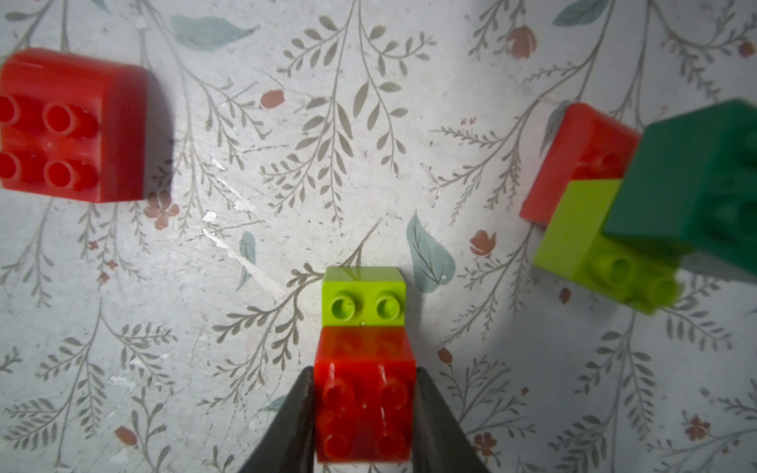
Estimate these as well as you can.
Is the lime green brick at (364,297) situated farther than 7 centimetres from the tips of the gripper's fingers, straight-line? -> No
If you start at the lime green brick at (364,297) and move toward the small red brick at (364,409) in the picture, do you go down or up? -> Down
